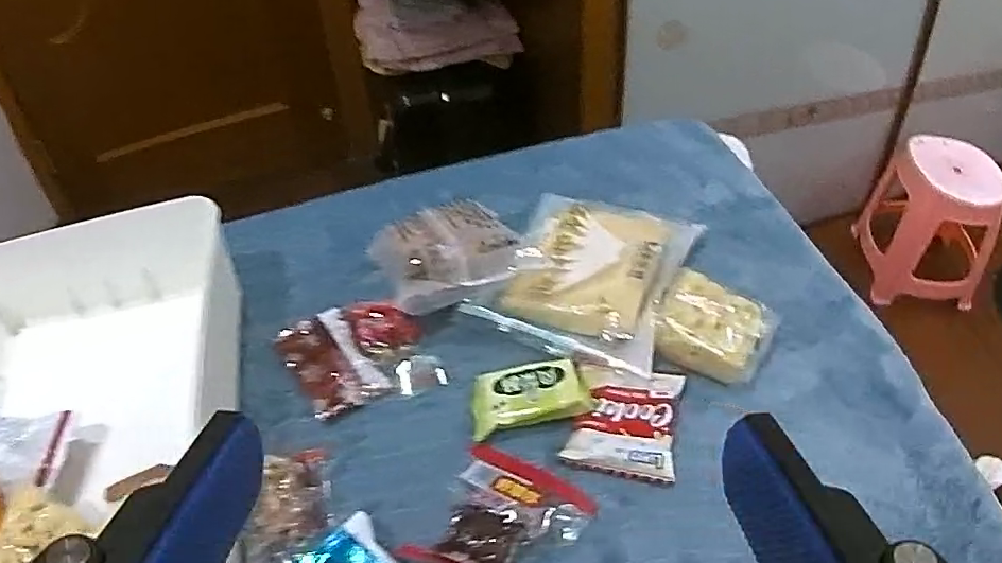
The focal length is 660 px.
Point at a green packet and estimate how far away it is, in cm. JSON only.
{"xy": [527, 393], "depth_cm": 38.8}
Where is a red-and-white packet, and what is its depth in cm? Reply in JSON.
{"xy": [621, 430], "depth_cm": 36.9}
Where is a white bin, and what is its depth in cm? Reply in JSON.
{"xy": [106, 270], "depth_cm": 45.3}
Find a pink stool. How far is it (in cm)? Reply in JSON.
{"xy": [929, 207], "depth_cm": 107.7}
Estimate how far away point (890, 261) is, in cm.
120.0
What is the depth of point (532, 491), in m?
0.353
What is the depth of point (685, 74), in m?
1.020
